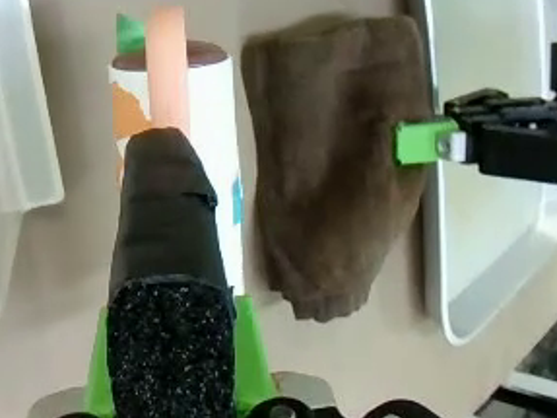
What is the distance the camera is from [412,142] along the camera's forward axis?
38.2 centimetres

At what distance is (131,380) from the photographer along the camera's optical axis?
111 millimetres

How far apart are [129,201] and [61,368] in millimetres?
197

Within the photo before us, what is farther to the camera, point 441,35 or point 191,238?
point 441,35

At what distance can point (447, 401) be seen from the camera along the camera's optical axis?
25.46 inches

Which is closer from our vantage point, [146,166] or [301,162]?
[146,166]

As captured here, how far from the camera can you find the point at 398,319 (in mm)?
542

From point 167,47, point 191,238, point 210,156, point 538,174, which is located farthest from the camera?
point 538,174

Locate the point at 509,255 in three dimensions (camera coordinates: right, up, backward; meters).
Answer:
(0.235, -0.048, -0.687)

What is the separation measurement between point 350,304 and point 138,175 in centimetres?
26.1

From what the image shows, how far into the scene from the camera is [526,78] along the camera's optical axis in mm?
674

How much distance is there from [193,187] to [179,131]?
0.040 metres

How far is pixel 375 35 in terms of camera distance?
0.385 m

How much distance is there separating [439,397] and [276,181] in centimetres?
34.4

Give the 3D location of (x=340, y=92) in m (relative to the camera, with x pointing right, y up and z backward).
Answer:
(0.036, 0.064, -0.386)

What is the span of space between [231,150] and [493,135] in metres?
0.180

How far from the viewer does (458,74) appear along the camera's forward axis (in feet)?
1.839

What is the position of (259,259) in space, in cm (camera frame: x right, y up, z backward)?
(-1.1, -2.9, -40.3)

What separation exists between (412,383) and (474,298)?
0.100m

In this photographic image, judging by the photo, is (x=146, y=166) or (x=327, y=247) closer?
(x=146, y=166)

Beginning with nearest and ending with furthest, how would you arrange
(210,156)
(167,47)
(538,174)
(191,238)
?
(191,238)
(167,47)
(210,156)
(538,174)

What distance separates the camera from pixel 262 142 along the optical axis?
1.270 ft

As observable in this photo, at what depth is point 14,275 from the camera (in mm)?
288
